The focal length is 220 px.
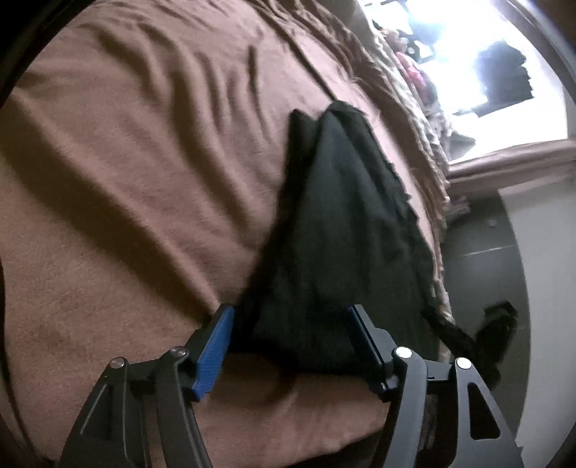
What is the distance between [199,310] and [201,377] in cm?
4.2

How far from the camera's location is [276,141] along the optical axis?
17.1 centimetres

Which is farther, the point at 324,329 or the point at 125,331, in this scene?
the point at 324,329

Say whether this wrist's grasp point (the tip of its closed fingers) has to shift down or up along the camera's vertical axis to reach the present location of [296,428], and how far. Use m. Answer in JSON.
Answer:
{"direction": "down", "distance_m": 0.096}

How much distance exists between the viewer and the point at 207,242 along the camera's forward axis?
11.3 cm

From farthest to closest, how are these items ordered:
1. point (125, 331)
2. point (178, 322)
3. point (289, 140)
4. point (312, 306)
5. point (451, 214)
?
1. point (451, 214)
2. point (289, 140)
3. point (312, 306)
4. point (178, 322)
5. point (125, 331)

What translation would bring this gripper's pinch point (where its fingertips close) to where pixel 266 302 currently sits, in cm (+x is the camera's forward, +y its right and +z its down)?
(-0.8, -1.2, -0.4)

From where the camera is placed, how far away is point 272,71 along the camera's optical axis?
0.198 m

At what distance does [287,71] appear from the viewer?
226 mm

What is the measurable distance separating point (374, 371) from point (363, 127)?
0.281m

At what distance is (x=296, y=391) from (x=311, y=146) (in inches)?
8.10

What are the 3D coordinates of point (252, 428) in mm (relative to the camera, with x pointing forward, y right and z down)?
(99, -22, 108)

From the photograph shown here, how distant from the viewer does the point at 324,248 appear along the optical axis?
15.9 centimetres

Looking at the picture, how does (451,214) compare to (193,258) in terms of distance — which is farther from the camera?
(451,214)

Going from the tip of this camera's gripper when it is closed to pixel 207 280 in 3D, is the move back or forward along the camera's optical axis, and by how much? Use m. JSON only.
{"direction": "back", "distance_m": 0.022}

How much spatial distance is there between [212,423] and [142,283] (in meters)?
0.082

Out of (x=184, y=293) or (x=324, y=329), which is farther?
(x=324, y=329)

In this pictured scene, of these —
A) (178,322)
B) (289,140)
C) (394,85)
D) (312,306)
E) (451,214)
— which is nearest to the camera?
(178,322)

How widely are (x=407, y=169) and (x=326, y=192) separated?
0.699 metres

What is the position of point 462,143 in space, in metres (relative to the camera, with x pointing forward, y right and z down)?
(1.387, 1.604, -0.968)

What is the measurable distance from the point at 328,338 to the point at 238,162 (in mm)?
135

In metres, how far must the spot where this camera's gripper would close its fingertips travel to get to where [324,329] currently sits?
0.036

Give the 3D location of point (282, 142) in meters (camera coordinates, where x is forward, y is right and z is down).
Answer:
(0.178, -0.005, -0.093)

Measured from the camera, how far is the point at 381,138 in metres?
0.485

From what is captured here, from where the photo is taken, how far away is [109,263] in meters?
0.072

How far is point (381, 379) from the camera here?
65 mm

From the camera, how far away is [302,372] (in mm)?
140
